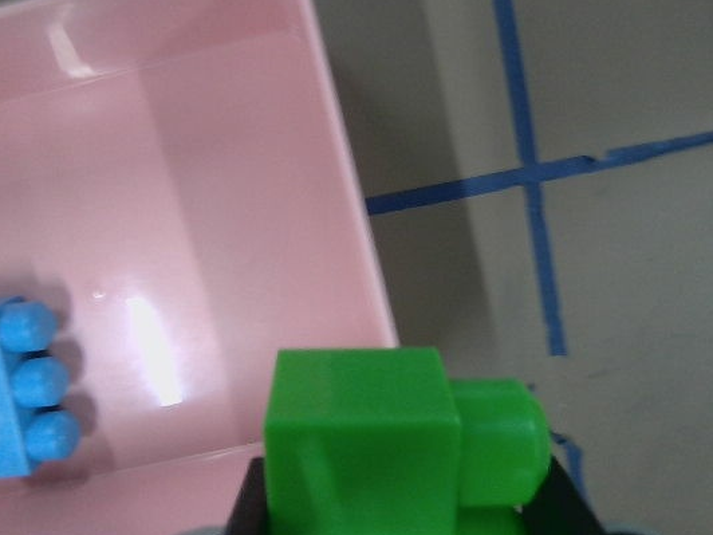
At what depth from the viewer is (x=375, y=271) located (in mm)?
250

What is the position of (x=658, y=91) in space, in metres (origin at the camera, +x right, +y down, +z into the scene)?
(0.160, -0.093, 0.330)

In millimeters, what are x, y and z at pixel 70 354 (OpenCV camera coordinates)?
(-165, 50, 359)

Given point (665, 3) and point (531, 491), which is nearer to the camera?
point (531, 491)

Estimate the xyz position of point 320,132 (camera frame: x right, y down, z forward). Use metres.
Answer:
(-0.019, -0.073, 0.335)

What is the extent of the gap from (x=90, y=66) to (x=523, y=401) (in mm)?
281

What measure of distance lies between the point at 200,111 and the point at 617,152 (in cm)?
22.5

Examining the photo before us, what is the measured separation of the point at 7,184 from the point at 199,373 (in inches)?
5.87

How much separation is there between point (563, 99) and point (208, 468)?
0.282 meters

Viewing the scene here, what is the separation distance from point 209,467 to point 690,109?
0.329 m

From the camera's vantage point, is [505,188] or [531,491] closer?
[531,491]

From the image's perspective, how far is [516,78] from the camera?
33.1cm

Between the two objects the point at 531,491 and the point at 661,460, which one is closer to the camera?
the point at 531,491

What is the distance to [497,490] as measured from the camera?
5.01 inches

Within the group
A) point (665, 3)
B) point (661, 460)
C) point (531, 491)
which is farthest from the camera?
point (661, 460)

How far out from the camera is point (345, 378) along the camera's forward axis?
0.425ft

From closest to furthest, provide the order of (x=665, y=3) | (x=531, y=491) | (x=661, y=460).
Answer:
(x=531, y=491), (x=665, y=3), (x=661, y=460)

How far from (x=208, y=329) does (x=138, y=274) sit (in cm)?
5.0

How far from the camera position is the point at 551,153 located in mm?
337

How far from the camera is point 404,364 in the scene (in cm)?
13.5

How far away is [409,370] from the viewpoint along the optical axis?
5.22 inches

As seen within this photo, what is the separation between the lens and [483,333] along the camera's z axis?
0.354 m

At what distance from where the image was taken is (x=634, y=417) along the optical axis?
1.181 feet
